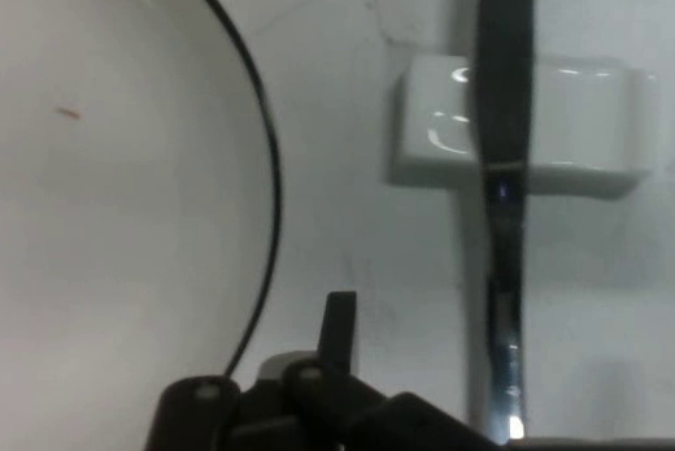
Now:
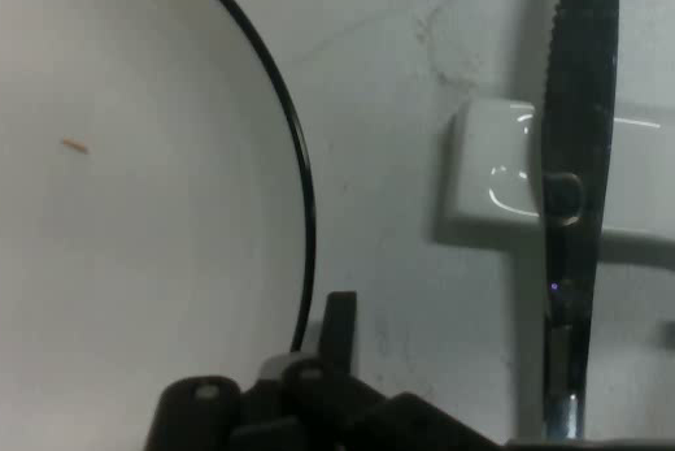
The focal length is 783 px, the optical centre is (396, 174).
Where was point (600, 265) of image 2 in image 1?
[531, 197]
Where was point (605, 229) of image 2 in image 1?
[535, 164]
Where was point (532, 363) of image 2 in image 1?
[479, 284]
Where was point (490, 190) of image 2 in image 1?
[435, 136]
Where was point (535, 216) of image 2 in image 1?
[475, 156]
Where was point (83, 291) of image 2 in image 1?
[82, 242]
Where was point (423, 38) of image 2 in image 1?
[371, 6]
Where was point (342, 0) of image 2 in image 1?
out of view
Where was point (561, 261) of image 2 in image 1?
[497, 193]
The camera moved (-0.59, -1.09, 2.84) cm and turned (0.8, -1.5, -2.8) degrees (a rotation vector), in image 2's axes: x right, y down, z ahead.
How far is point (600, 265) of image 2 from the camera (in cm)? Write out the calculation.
Same point in image 1: (531, 197)
Lens distortion: small
With the camera's turn undone = (531, 197) rotated by (-0.8, 1.5, 2.8) degrees = (551, 215)
Shift in y = 215 − 265 = -50 px
Pixels from centre = 215 − 174 = 41 px
Depth = (focal length × move down − pixels from centre × move ahead) ÷ shift = (783 × (-1.09) − 41 × 2.84) ÷ (-50) = (-853.47 − 116.44) ÷ (-50) = -969.91 ÷ (-50) = 19.4 cm
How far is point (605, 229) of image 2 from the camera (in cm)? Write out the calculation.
Same point in image 1: (535, 164)
Lens distortion: small
With the camera's turn undone = (535, 164) rotated by (-0.8, 1.5, 2.8) degrees = (556, 182)
Shift in x = 556 − 605 = -49 px
Pixels from centre = 556 − 396 = 160 px
Depth = (focal length × move right − pixels from centre × move ahead) ÷ shift = (783 × (-0.59) − 160 × 2.84) ÷ (-49) = (-461.97 − 454.4) ÷ (-49) = -916.37 ÷ (-49) = 18.7 cm
